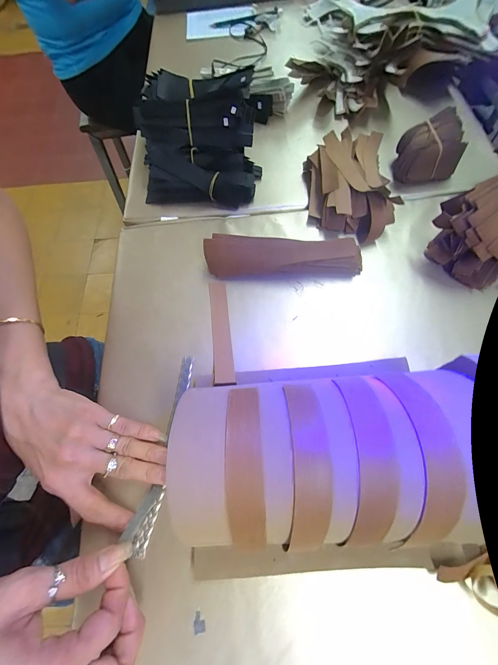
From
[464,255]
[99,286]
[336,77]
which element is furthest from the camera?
[99,286]

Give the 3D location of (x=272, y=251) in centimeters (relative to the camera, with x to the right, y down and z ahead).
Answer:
(2.6, -8.9, 29.7)

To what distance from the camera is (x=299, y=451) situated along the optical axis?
0.155 meters

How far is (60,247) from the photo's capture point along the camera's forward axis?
1262mm

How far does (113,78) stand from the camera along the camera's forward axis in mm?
642

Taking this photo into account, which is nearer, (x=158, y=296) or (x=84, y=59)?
(x=158, y=296)

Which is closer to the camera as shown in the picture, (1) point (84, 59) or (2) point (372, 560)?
(2) point (372, 560)

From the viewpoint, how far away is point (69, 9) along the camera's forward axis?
0.551 meters

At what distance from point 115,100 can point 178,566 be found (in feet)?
3.112

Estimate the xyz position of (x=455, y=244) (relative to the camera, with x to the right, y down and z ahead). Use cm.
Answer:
(21.1, -9.0, 27.6)

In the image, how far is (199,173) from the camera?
352 millimetres

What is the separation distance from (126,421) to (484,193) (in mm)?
391

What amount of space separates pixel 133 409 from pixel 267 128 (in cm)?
44.5

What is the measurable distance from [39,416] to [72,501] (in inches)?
2.87

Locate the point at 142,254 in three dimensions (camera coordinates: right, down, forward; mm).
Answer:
(-134, -99, 340)

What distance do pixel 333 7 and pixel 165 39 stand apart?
357 millimetres

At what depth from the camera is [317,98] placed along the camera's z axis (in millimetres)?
418

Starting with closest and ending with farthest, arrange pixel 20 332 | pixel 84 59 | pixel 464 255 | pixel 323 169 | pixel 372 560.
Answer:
pixel 372 560
pixel 20 332
pixel 464 255
pixel 323 169
pixel 84 59

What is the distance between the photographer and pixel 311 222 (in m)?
0.340

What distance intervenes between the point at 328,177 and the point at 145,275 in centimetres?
25.2

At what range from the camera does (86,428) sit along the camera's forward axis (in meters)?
0.225

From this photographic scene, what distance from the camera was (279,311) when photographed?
298 millimetres

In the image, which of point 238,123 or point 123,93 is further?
point 123,93
